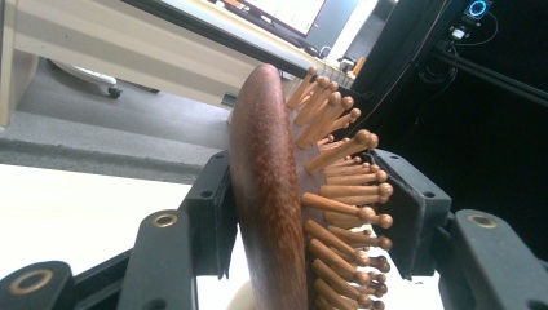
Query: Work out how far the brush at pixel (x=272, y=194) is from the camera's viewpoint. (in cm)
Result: 6.9 cm
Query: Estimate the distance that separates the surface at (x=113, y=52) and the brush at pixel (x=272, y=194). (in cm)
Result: 127.4 cm
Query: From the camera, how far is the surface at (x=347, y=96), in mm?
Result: 1229 mm
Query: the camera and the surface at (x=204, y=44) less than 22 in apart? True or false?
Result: False
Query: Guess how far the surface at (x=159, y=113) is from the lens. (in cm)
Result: 172.4 cm
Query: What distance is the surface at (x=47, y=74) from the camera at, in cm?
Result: 148.7 cm
